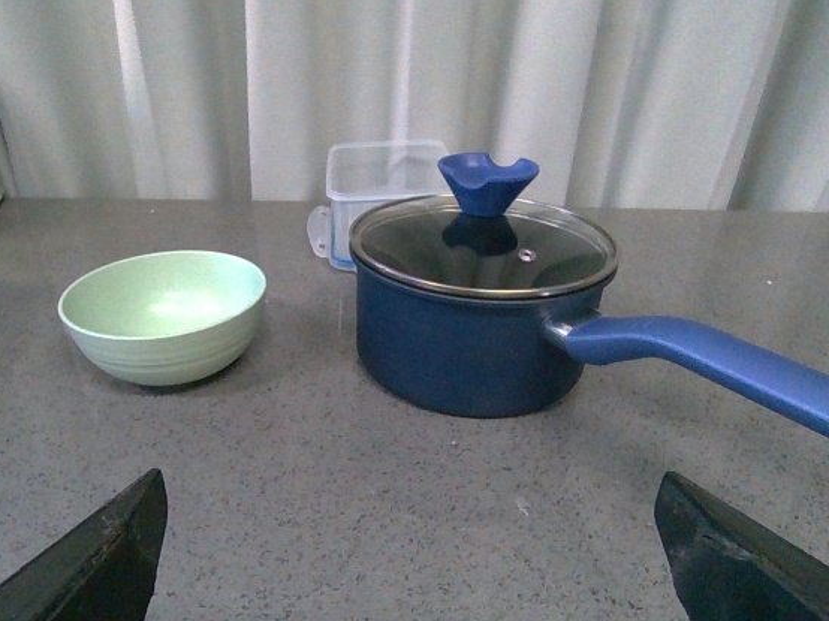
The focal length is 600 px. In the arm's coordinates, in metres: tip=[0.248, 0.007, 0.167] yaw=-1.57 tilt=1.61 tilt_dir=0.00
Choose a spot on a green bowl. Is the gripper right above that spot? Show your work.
Green bowl: at (163, 317)
Spot straight below the gripper: below the picture
Gap right in the picture: about -0.155 m
Gap up in the picture: about 0.335 m
Picture right, in the arm's axes = (cos(yaw), sin(yaw)) = (cos(-1.57), sin(-1.57)) = (0.001, -1.000)
Picture up, in the arm's axes = (-sin(yaw), cos(yaw)) = (1.000, 0.001)
Move = gap right * picture right + gap up * picture up = -0.155 * (0.001, -1.000) + 0.335 * (1.000, 0.001) = (0.335, 0.155) m
Goal = tip + move = (0.248, 0.007) + (0.335, 0.155) = (0.583, 0.162) m
Distance to move = sqrt(0.335^2 + 0.155^2) = 0.369 m
Lined up (within 0.02 m)? 0.369 >= 0.02, so no
